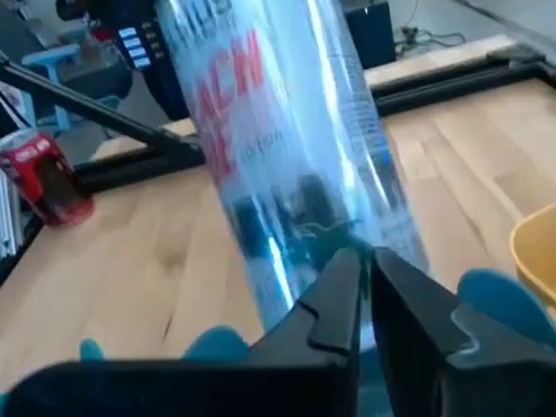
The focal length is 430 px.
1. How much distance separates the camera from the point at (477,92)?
The camera is 56 cm from the point at (477,92).
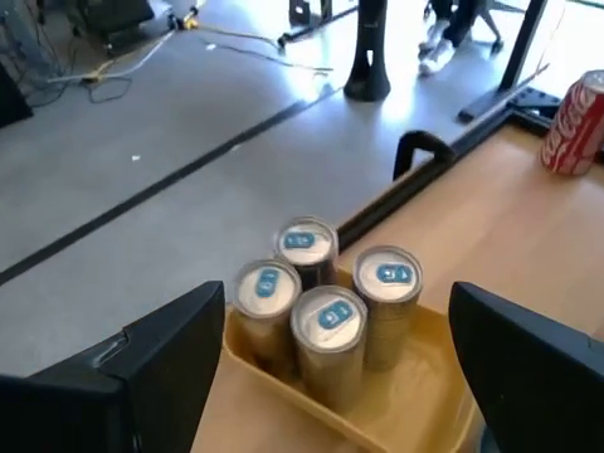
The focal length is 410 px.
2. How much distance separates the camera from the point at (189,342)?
The camera is 8 cm from the point at (189,342).
